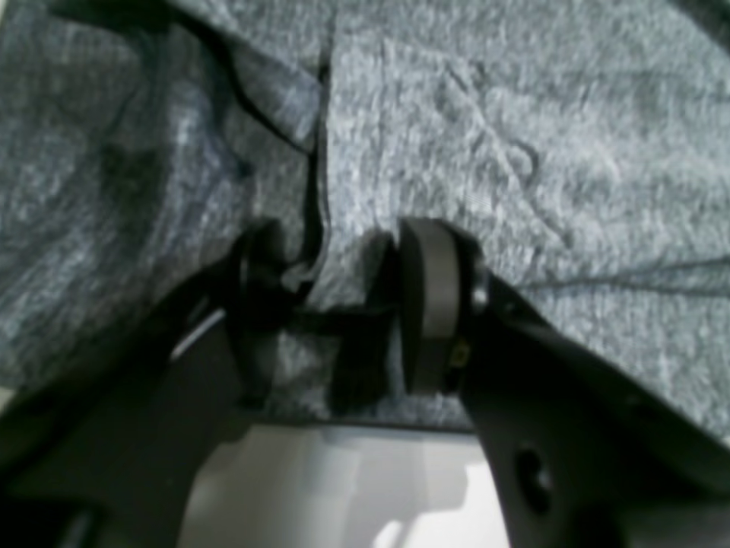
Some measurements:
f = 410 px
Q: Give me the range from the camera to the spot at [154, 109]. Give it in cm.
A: 11.3
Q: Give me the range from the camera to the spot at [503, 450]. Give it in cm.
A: 7.9
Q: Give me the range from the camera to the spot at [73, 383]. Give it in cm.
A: 6.0
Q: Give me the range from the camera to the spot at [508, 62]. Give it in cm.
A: 14.4
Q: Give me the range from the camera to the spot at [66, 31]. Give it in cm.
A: 11.8
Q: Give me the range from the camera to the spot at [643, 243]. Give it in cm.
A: 13.0
